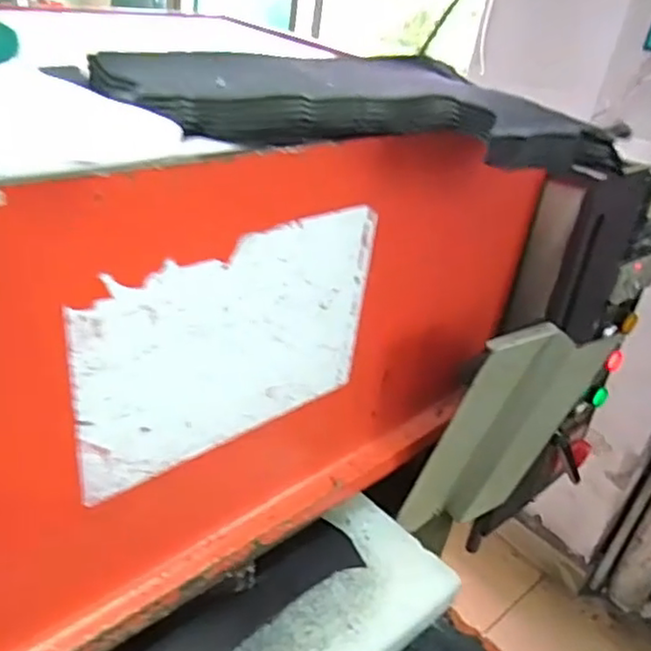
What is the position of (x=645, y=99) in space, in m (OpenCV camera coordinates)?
(0.646, -0.457, 1.326)

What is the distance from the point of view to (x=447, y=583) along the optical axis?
0.606 metres

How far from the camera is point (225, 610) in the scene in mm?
558

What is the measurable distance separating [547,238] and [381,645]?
1.608 feet

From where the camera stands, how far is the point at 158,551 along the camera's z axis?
21.19 inches

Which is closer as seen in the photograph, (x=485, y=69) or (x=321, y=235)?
(x=321, y=235)

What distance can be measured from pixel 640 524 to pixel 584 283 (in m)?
1.308

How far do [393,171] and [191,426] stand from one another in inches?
9.37

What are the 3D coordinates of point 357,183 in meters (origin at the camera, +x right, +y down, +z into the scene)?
(0.023, -0.102, 0.473)

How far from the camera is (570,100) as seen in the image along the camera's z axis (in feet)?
4.821

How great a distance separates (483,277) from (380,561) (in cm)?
29.5

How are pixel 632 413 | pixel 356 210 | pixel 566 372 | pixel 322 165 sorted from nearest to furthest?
1. pixel 322 165
2. pixel 356 210
3. pixel 566 372
4. pixel 632 413

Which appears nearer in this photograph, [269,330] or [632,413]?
[269,330]

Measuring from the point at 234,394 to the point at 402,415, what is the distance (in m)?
0.261

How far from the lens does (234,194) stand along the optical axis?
0.400m

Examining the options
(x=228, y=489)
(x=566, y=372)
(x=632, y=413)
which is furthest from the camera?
(x=632, y=413)

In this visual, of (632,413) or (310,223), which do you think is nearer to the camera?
(310,223)

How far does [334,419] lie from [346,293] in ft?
0.513

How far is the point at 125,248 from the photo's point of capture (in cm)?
36.2

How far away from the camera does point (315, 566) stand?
0.606m

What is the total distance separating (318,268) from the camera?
489 millimetres

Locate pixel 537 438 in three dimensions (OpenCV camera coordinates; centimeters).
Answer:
(24.3, 13.0, 75.0)

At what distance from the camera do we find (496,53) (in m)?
1.733
